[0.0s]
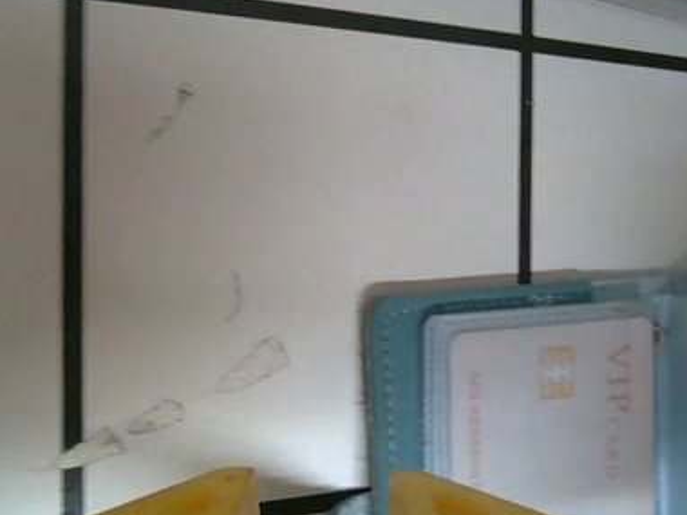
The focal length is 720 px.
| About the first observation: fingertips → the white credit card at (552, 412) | 84 millimetres. |
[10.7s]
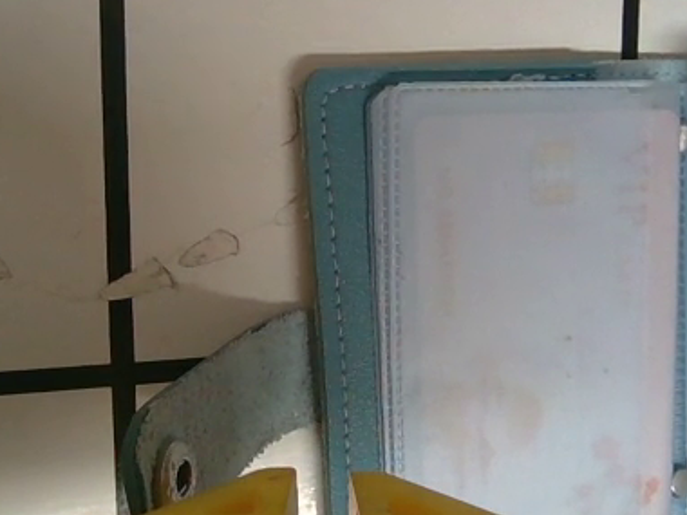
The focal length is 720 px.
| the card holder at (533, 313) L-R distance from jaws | Right by 40 millimetres. |
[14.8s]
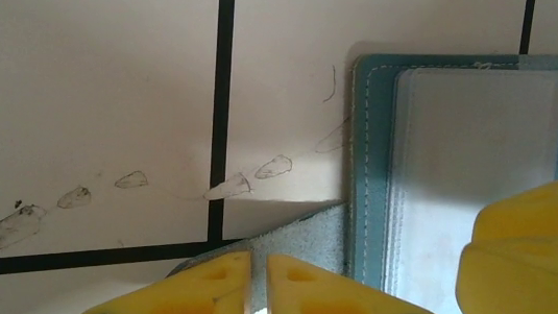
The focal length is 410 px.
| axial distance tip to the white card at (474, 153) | 37 millimetres. |
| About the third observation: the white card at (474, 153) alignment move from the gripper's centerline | Right by 64 millimetres; up by 10 millimetres. |
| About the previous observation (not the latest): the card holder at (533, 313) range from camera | 134 millimetres. |
